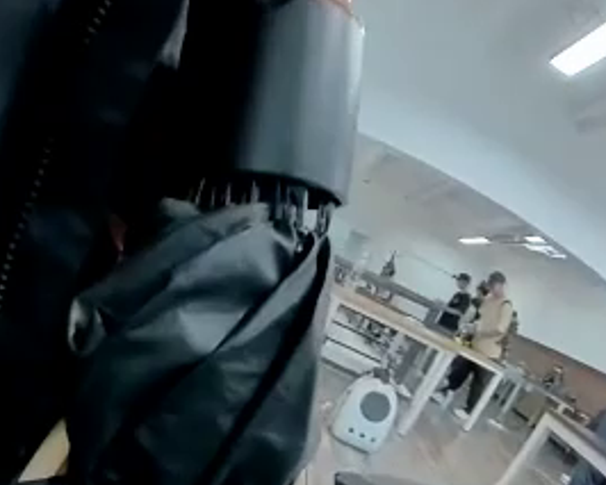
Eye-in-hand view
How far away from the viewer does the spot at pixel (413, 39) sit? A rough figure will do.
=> 3.3 m.
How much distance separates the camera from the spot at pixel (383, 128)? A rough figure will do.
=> 3.4 m.
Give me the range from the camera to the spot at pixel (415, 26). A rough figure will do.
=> 3.3 m.
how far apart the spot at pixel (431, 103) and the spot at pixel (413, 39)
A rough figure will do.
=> 0.6 m.
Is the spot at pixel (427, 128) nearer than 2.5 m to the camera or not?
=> No.
